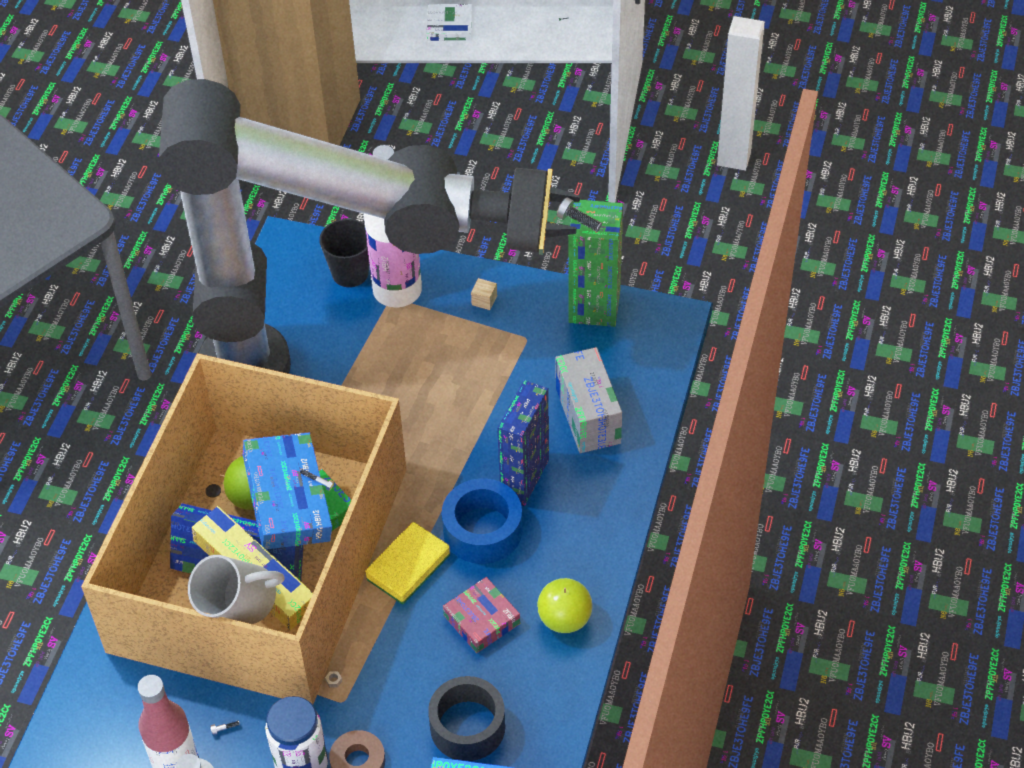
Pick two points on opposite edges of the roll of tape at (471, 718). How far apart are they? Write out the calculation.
True size ≈ 9.7 cm
Endpoints: (429, 718), (504, 718)
Size in pixels = 504 - 429 = 75 px
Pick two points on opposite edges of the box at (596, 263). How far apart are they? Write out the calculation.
True size ≈ 7.5 cm
Endpoints: (569, 262), (620, 264)
Size in pixels = √((620 - 569)² + (264 - 262)²) = 51 px
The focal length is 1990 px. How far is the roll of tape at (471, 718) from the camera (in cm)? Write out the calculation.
Depth = focal length × true size / size in pixels = 1990 × 9.7 / 75 = 257.4 cm
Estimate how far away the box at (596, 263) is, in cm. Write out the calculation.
Depth = focal length × true size / size in pixels = 1990 × 7.5 / 51 = 292.6 cm
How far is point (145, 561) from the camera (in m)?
2.767
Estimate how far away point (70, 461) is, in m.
3.895
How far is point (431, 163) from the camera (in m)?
2.760
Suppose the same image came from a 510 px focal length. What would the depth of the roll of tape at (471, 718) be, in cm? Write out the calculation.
Depth = focal length × true size / size in pixels = 510 × 9.7 / 75 = 66.0 cm
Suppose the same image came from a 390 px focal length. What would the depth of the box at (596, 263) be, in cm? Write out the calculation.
Depth = focal length × true size / size in pixels = 390 × 7.5 / 51 = 57.4 cm
